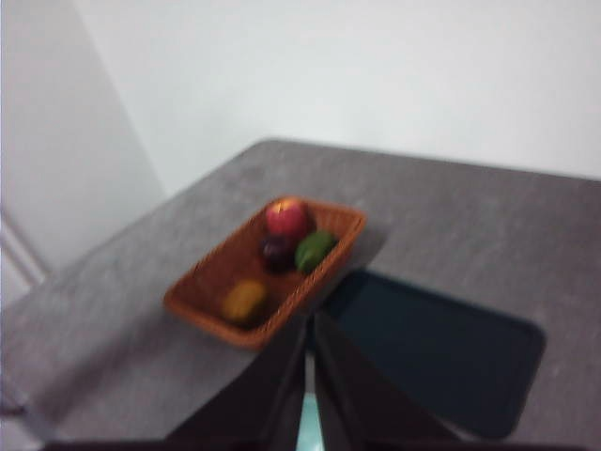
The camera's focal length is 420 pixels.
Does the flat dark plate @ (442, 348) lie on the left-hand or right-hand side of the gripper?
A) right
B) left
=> A
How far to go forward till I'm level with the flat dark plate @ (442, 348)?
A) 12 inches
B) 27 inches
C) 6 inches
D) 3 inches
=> A
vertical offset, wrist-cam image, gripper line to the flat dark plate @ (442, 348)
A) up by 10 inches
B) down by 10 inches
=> B
